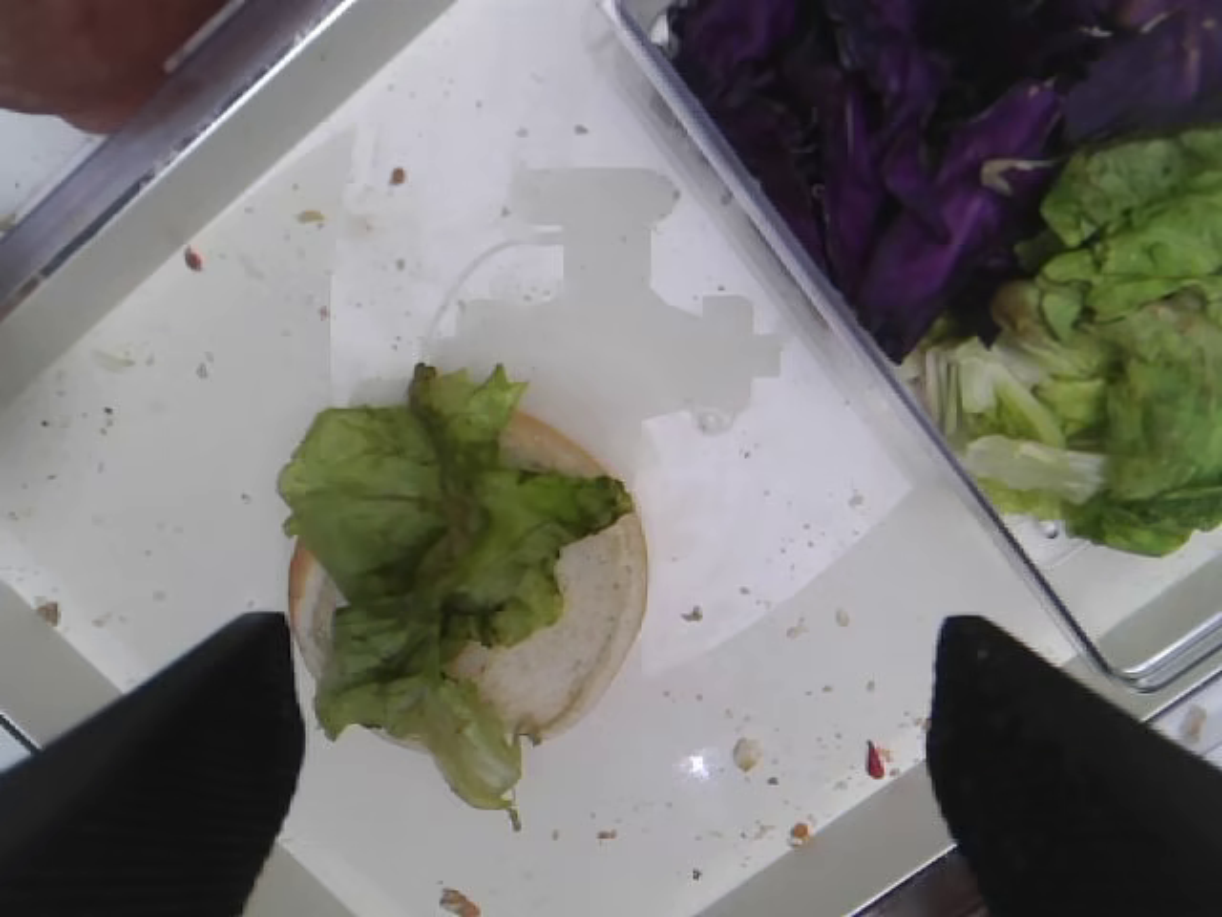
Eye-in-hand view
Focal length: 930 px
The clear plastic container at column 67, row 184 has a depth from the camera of 20.6 cm.
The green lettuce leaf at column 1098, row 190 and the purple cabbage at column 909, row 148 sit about 4.2 cm from each other.
